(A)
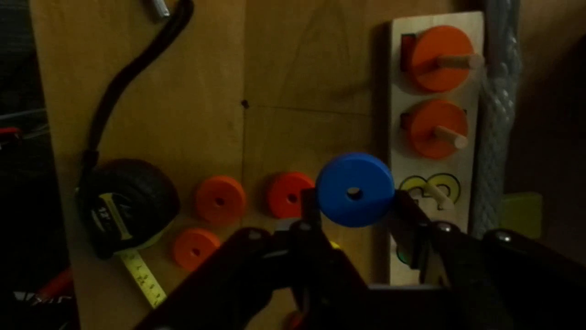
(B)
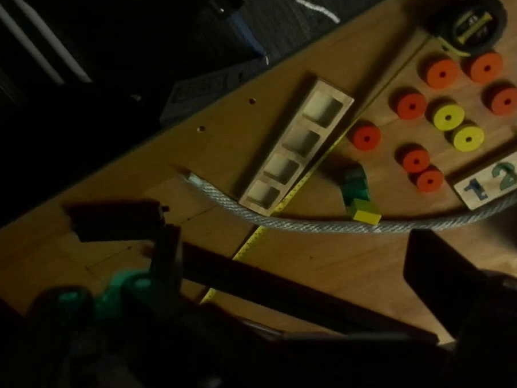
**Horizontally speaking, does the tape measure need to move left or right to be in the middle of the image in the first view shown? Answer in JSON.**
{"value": "right"}

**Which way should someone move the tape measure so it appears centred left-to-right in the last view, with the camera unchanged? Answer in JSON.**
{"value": "left"}

